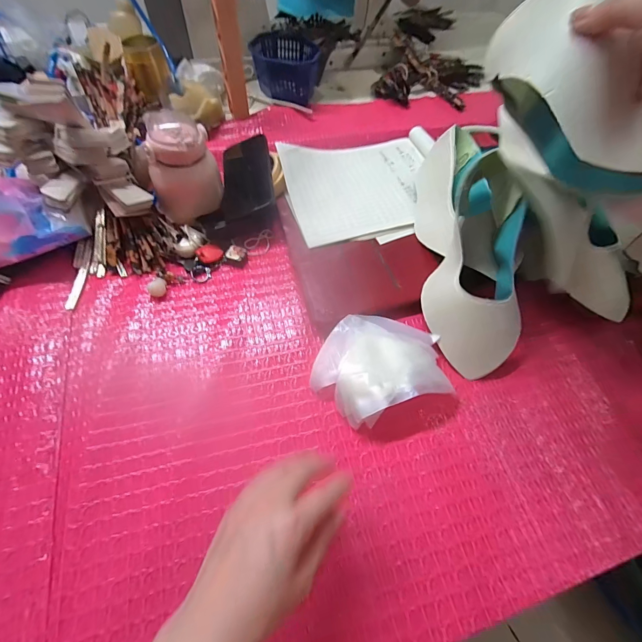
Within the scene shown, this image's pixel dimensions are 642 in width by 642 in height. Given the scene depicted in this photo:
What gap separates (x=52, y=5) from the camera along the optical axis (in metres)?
0.70

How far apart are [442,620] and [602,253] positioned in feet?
1.46

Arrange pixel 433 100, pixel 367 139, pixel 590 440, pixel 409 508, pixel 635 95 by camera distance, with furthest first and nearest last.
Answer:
pixel 433 100
pixel 367 139
pixel 590 440
pixel 409 508
pixel 635 95

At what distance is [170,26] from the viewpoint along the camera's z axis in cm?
62.6

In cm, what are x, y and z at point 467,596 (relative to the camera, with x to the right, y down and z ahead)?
(12.9, 24.3, 30.1)

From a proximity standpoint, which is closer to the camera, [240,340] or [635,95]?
[635,95]

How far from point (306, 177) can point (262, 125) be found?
0.15 metres

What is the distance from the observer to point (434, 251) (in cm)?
48.0

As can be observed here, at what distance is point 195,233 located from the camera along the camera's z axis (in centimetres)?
48.2

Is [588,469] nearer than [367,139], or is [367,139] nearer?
[588,469]

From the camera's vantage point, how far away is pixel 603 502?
349 millimetres

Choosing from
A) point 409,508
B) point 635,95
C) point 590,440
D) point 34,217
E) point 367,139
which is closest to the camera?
point 635,95

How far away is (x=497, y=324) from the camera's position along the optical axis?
1.291 feet

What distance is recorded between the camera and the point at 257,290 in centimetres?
46.5

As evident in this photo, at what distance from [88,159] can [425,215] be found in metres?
0.45

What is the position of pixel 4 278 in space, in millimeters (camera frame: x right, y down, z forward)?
(-402, -54, 434)

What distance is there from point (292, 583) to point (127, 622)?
0.629ft

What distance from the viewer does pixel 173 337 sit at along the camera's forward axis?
42.1 cm

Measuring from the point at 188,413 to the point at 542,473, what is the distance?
0.38 m

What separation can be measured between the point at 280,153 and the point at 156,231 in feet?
0.73

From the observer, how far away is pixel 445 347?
0.42 meters

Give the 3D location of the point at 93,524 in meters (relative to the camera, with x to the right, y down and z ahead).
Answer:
(-0.209, 0.188, 0.314)

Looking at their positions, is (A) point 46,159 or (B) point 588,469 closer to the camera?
(B) point 588,469
